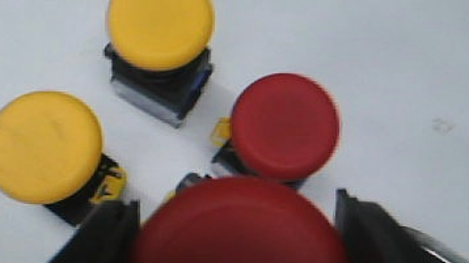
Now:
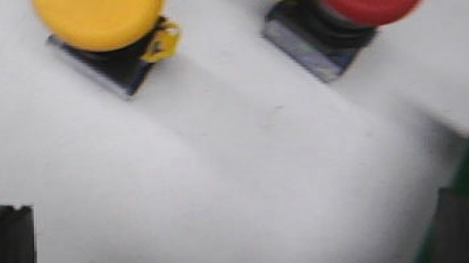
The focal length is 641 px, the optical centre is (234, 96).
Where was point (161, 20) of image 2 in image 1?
[110, 165]
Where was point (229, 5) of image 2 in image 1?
[186, 143]
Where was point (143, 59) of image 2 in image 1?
[91, 201]
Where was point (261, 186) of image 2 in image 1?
out of view
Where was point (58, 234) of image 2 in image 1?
out of view
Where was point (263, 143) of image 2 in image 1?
out of view
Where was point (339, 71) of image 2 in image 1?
hidden
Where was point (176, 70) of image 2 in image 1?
hidden
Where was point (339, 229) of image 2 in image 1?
out of view
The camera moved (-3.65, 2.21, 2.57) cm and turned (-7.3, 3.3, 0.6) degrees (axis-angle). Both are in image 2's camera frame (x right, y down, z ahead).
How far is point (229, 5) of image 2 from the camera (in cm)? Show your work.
Match in image 1: (186, 143)
Lens distortion: small
With the camera's turn undone = (186, 143) rotated by (7.3, -3.3, -0.6) degrees = (149, 62)
Disparity in x = 149 - 229 = -80 px
Pixels from centre = 149 - 234 = -85 px
Depth = (focal length × move right - pixels from centre × move ahead) / disparity = (641 × (-3.65) - (-85) × 2.57) / (-80) = (-2339.65 - (-218.45)) / (-80) = -2121.2 / (-80) = 26.5 cm
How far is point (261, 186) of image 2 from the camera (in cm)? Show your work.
Match in image 1: out of view, so can't triangulate
Depth ≈ 25.1 cm
